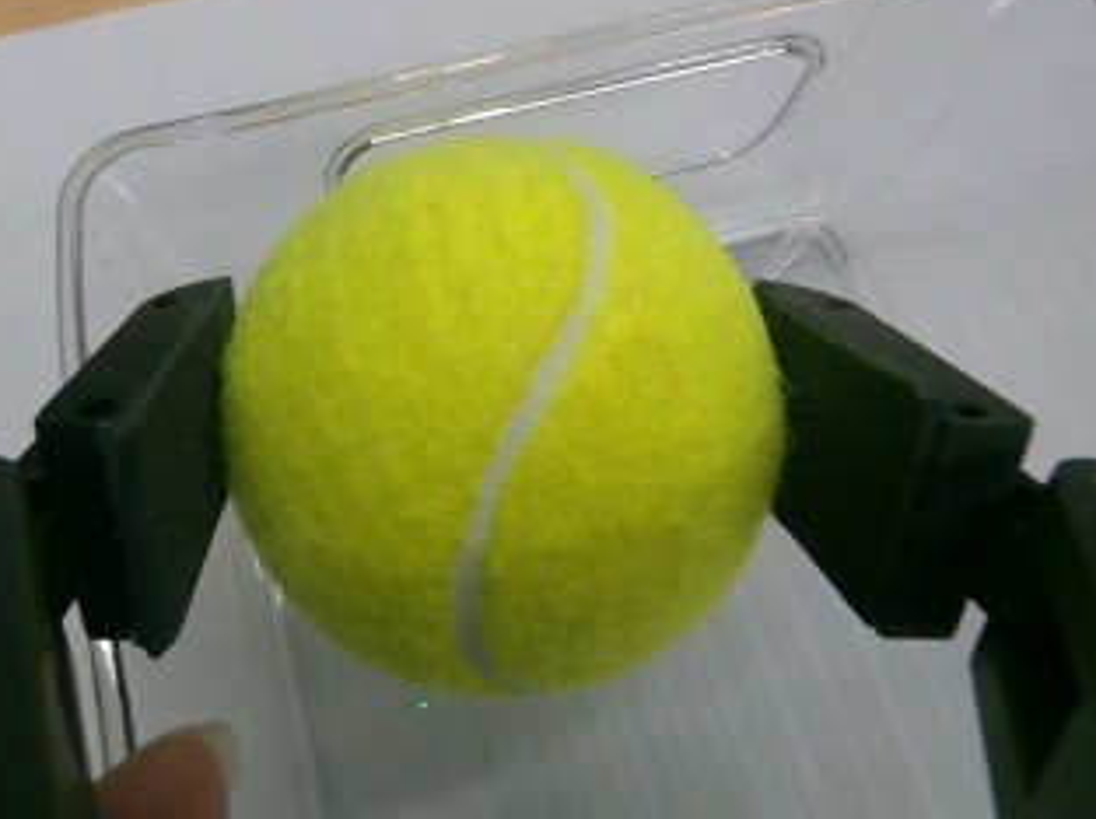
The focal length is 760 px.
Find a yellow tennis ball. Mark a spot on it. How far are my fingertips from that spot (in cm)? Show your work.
Where the fingertips would meet: at (474, 366), depth: about 10.8 cm
Yellow tennis ball: at (505, 435), depth: about 7.6 cm
Forward = object depth - fingertip depth = 7.6 - 10.8 = -3.2 cm
Right of the fingertips: about 0.2 cm
Down from the fingertips: about 0.8 cm
Straight-line distance = sqrt(forward^2 + right^2 + down^2) = sqrt((-3.2)^2 + 0.2^2 + 0.8^2) = 3.3 cm
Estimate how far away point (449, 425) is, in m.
0.077
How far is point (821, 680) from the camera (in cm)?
15.1
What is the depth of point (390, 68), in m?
0.215
